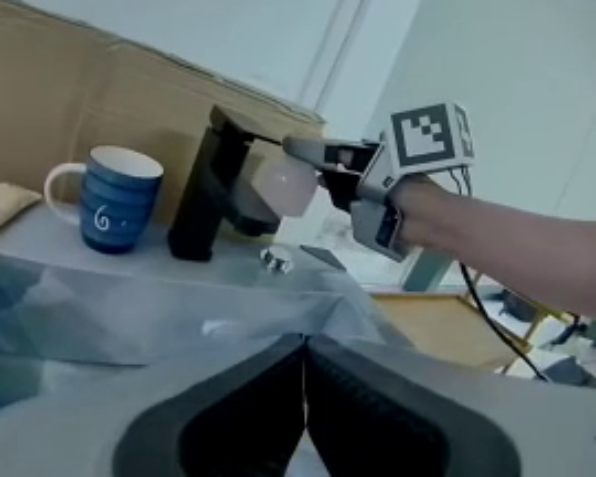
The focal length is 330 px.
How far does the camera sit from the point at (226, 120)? Roughly 305 millimeters.
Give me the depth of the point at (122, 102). Roughly 345 millimeters.
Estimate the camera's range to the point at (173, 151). Roughly 401 millimeters.
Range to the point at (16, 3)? Roughly 243 millimeters.
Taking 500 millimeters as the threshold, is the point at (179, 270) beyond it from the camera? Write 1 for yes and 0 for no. 0
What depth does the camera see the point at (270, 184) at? Roughly 396 millimeters.
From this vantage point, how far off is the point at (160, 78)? Roughly 349 millimeters.
